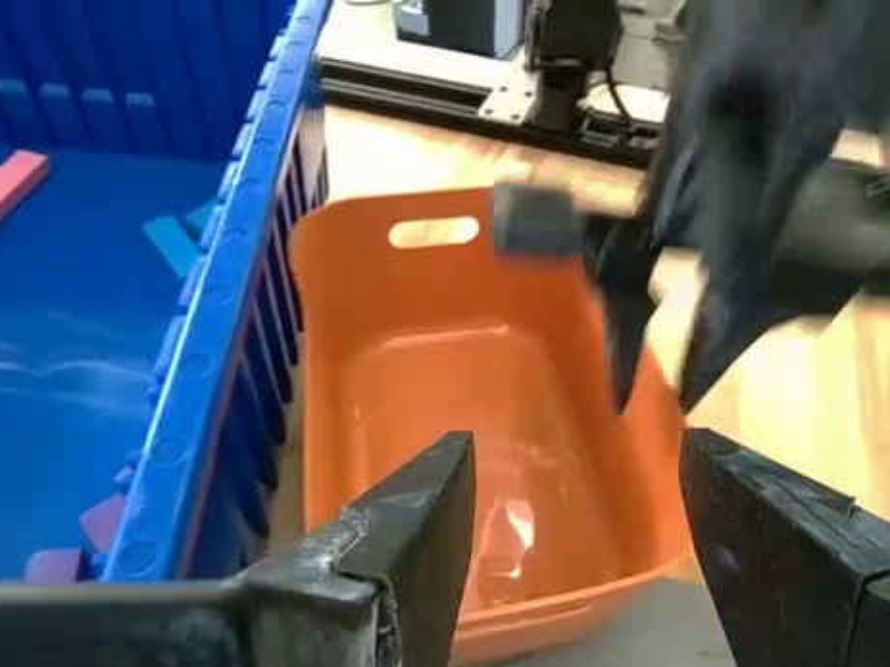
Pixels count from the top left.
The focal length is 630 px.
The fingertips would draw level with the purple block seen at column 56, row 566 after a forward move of 16.8 cm.
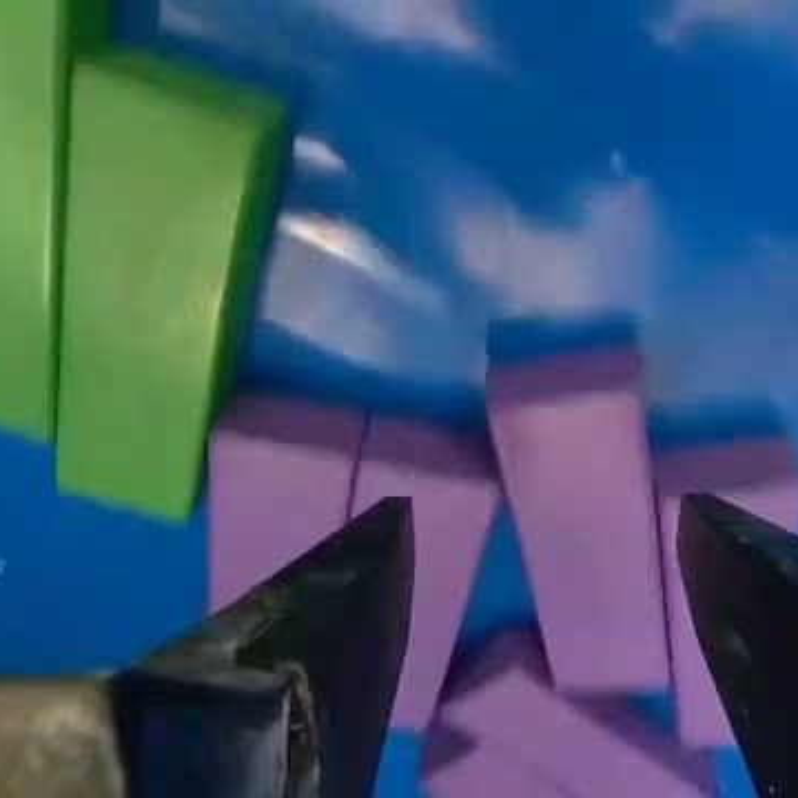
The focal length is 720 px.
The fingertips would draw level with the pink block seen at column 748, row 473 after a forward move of 2.3 cm.
